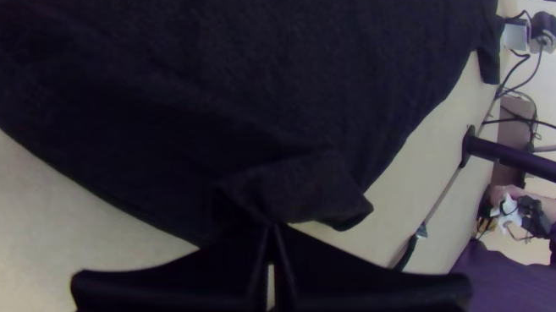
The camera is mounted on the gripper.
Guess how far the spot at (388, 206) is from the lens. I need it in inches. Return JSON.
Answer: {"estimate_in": 10.2}
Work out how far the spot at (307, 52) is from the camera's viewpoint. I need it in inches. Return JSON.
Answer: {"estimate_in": 6.1}
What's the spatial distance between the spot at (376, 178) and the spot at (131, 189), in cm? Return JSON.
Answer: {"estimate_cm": 17.4}
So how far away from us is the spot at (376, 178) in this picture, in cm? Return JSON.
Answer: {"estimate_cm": 21.9}
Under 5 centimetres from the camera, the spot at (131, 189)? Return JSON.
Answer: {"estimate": false}
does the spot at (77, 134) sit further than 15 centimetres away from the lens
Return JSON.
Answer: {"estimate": false}
